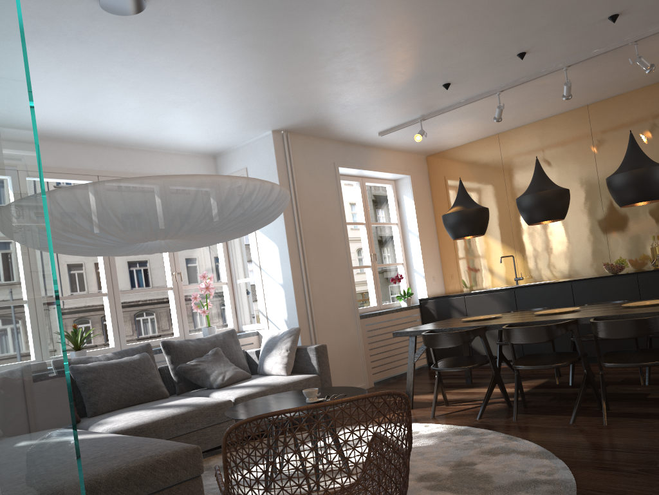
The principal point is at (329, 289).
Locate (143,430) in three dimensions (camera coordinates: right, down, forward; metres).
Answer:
(-1.21, 0.91, 3.70)

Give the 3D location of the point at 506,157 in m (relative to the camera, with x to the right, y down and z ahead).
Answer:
(2.18, -1.64, 7.04)

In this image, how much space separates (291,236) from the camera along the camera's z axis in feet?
18.8

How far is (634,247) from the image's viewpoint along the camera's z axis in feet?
20.2

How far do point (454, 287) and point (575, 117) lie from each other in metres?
2.53

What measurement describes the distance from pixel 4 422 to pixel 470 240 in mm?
6657

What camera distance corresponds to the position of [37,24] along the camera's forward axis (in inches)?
125

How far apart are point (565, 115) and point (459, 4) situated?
3458 mm

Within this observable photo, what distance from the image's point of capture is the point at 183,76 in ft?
13.6

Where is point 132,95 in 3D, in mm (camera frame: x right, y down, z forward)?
(-1499, -1486, 4338)

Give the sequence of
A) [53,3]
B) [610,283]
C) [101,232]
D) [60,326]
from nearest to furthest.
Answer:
[60,326] < [101,232] < [53,3] < [610,283]

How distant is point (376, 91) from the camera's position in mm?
4989

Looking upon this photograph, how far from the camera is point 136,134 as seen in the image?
5240 mm

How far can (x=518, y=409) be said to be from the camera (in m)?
4.38

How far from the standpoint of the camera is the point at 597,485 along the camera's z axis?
2686 millimetres

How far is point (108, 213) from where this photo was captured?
239 cm

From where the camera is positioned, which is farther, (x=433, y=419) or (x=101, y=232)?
(x=433, y=419)

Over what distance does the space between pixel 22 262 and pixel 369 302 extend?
5092 centimetres

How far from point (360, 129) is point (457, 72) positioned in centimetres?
149

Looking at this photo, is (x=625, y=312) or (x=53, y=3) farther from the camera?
(x=625, y=312)

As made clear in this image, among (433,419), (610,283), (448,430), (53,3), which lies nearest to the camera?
(53,3)

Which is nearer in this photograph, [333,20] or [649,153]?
[333,20]

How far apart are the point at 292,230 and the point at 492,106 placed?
2458 mm
